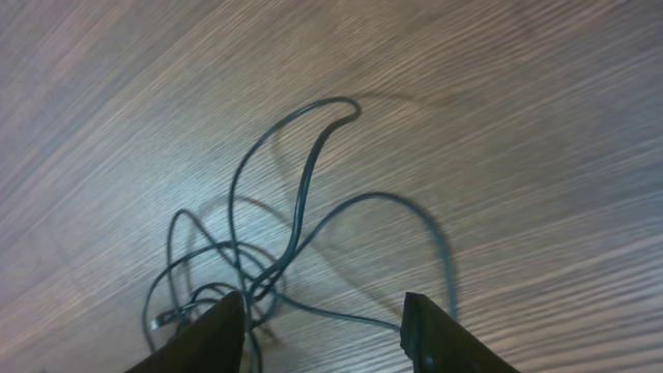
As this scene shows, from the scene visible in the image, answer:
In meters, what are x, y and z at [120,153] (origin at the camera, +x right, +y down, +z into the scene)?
(-0.186, -0.029, 0.299)

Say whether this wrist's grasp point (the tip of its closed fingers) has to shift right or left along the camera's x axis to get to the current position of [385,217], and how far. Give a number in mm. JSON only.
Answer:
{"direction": "right", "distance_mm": 39}

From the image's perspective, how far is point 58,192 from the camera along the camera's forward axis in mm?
331

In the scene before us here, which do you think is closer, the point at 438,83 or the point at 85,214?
the point at 438,83

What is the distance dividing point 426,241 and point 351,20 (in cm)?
15.5

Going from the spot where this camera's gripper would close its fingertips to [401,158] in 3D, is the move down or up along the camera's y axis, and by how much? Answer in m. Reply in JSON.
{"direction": "up", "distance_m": 0.053}

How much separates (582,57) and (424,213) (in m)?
0.124

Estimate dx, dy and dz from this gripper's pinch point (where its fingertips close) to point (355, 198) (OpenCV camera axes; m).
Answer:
(0.019, -0.026, 0.138)

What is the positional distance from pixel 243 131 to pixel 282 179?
1.91 inches

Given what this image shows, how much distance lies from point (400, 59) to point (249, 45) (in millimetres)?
113

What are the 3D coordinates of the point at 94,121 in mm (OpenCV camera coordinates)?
(-215, -59, 307)

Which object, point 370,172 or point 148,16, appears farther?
point 148,16

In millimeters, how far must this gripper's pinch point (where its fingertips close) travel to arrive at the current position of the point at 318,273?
154

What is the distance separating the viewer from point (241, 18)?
249 mm

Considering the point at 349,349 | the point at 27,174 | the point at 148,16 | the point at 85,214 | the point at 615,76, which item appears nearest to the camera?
the point at 615,76

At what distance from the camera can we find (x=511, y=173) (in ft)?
0.657

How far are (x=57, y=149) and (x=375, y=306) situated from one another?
0.335m

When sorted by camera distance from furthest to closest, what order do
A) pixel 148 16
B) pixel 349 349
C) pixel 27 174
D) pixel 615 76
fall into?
pixel 27 174 > pixel 148 16 > pixel 349 349 > pixel 615 76

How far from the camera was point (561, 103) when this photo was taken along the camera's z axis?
0.189 m

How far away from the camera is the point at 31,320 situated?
36.0 centimetres

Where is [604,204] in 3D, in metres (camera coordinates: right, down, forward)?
(0.155, 0.011, 0.186)

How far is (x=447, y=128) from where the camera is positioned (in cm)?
21.0

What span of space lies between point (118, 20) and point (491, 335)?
0.379 m

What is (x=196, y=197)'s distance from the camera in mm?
276

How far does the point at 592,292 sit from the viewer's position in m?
0.192

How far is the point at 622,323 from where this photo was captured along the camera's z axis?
188mm

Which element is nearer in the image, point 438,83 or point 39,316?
point 438,83
